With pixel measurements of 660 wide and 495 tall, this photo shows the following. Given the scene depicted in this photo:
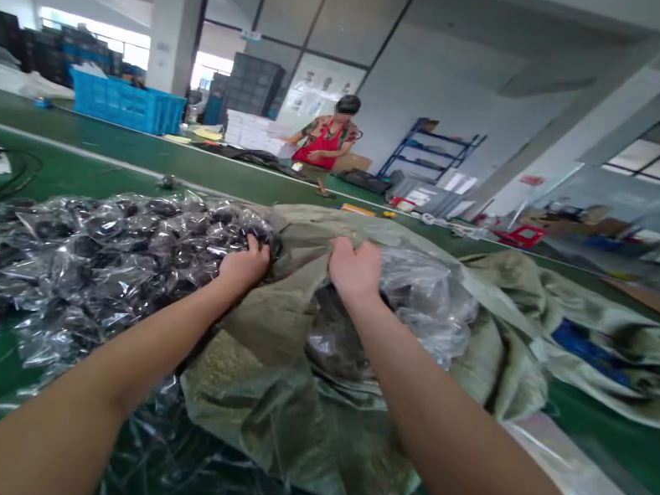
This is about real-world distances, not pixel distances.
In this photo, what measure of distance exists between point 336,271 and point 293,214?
231 millimetres

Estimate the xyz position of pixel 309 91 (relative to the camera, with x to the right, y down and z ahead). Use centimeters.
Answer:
(-32.0, -323.7, 392.5)

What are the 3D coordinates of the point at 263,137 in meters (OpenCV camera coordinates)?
(-0.498, -1.107, 1.854)

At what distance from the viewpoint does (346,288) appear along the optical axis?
0.325 m

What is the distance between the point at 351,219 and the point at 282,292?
249 millimetres

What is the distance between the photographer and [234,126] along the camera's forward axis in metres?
1.830

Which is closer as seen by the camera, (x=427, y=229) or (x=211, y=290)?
(x=211, y=290)

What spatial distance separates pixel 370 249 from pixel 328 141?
2105 mm

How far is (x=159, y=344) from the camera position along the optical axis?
242 millimetres

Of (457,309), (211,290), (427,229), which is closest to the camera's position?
(211,290)

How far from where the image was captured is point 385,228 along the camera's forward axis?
0.566 metres

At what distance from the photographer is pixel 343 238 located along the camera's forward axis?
0.347 meters

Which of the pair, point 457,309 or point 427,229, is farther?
point 427,229

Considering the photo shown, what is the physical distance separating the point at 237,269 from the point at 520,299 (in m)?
0.855

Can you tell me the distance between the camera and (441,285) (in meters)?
0.589

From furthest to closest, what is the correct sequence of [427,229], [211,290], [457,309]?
[427,229]
[457,309]
[211,290]

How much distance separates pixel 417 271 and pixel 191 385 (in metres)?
0.456

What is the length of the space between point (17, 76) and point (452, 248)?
9.369ft

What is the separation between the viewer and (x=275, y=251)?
0.539 metres

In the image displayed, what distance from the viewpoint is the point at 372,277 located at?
33.4cm

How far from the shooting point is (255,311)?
35.4cm

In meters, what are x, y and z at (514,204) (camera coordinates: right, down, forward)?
(3.368, -1.123, 5.901)

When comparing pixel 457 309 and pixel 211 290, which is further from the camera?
pixel 457 309
